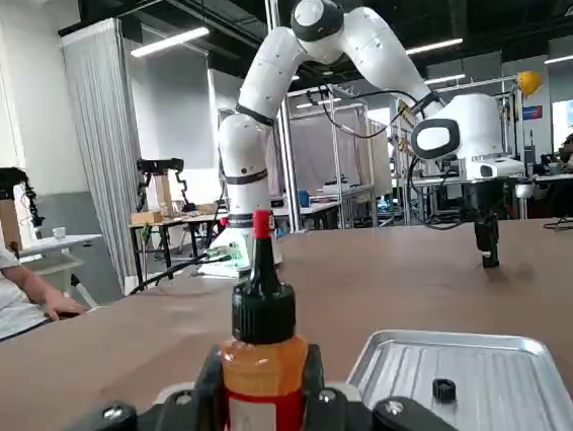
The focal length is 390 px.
Depth to the surface at 557,361, please. Give it in centimeters. Just the number.
42
whether the surface at 19,156 is farther from the viewer than the surface at 85,379
Answer yes or no.
Yes.
How far back from the surface at 454,232 is the surface at 18,220 along the optical axis (centimeters)? Just the number.
126
So how far away from us is the surface at 88,117 in this picture (centimeters)? Just the number.
378
How far off is the surface at 85,379 from the surface at 19,156 (centimeters)? Just the number.
363
I want to know how far the surface at 304,361 is from the camera. Give it in centimeters. Just the number.
13
